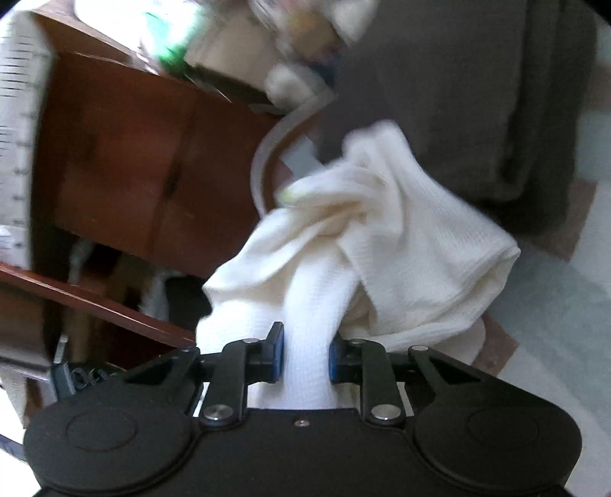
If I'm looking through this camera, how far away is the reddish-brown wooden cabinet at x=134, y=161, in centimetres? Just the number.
40.9

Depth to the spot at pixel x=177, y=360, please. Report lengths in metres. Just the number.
0.082

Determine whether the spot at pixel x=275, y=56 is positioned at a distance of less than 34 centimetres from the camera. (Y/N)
N.

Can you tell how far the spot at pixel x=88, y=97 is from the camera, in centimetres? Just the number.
32.1

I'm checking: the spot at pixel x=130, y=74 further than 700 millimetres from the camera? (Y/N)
N.

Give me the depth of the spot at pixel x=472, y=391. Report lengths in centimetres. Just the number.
6.0

